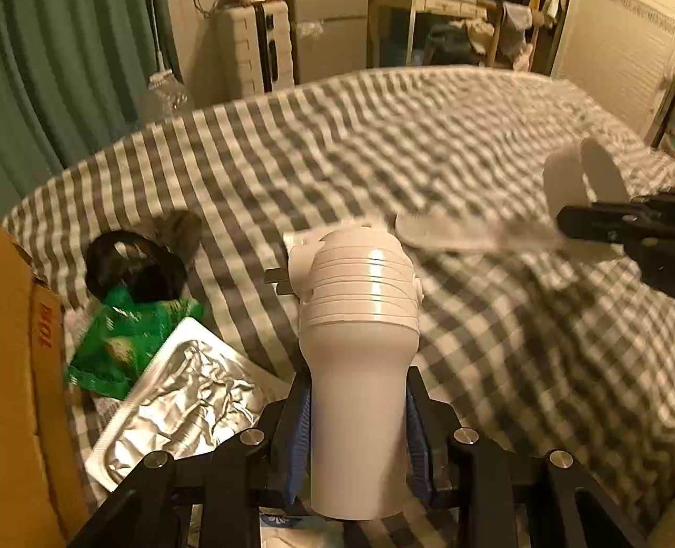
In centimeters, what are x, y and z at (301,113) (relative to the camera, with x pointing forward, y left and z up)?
(25.9, 3.3, 14.0)

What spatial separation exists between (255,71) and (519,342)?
150.7 cm

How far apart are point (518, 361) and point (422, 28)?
5.975 feet

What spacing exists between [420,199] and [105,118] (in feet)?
6.264

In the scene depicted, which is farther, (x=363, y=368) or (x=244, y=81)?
(x=244, y=81)

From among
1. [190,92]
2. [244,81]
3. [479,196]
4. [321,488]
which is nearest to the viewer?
[321,488]

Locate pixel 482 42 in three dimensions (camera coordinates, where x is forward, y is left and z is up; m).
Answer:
(1.109, -0.641, 1.091)

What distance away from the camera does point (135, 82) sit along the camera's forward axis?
125.5cm

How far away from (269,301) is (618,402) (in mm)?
214

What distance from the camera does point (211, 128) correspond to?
0.237 m

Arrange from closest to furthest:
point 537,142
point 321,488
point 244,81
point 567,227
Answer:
1. point 321,488
2. point 567,227
3. point 537,142
4. point 244,81

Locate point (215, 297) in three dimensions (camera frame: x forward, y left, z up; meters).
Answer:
(0.171, 0.068, -0.012)

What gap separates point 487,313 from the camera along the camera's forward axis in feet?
0.504

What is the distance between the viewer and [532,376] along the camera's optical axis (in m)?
0.141

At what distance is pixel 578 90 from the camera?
0.409 metres

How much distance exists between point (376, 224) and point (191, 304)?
0.117 meters

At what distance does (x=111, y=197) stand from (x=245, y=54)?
131.2 cm

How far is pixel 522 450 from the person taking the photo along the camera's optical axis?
12.0 cm

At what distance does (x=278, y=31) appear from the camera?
1.120 metres

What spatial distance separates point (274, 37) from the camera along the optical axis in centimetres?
113.2

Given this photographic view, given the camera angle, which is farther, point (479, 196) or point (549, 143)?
point (549, 143)

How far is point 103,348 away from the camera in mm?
123

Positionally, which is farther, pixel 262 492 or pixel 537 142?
pixel 537 142
